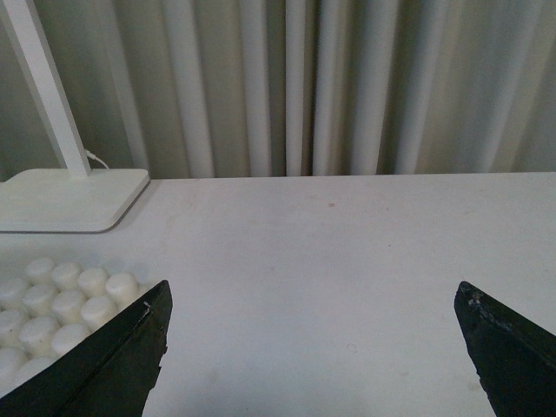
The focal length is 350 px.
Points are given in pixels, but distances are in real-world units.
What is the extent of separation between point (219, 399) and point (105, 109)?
20.36 inches

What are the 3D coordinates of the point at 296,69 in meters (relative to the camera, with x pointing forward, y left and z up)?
(0.516, -0.027, 0.214)

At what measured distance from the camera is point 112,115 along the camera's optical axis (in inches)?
23.05

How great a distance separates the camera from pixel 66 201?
0.489 metres

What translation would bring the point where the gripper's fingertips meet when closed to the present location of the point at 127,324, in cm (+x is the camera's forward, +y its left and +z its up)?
(-2.3, 4.2, -0.3)

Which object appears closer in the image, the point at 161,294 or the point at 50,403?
the point at 50,403

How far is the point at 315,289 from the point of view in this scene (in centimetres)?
35.7

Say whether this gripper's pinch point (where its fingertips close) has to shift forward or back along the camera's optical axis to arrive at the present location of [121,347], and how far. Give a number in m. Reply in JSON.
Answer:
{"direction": "back", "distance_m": 0.028}

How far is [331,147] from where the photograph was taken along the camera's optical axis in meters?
0.583

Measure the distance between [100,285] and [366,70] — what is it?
18.05 inches

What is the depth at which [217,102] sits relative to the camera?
58.1 cm

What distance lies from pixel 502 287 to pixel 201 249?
33.4cm

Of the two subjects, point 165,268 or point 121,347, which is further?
point 165,268

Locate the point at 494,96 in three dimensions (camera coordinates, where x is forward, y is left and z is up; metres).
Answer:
(0.556, -0.351, 0.188)

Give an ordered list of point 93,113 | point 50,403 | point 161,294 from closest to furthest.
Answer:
1. point 50,403
2. point 161,294
3. point 93,113

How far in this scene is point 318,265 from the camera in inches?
15.37

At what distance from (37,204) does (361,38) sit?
1.718 ft

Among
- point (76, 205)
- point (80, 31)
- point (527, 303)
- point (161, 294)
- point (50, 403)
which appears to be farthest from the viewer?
point (80, 31)

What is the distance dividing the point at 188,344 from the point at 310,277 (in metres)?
0.142

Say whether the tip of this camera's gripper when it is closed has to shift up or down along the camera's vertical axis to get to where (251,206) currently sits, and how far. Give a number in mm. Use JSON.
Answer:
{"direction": "up", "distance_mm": 32}

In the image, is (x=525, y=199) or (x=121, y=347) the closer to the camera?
(x=121, y=347)

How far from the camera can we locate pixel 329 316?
0.326 metres

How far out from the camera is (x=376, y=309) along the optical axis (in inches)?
13.10

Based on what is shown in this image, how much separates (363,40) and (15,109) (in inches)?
22.69

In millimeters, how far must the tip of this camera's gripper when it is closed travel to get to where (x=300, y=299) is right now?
254

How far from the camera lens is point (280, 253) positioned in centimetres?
40.9

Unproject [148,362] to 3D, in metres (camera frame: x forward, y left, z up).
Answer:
(0.085, 0.032, -0.037)
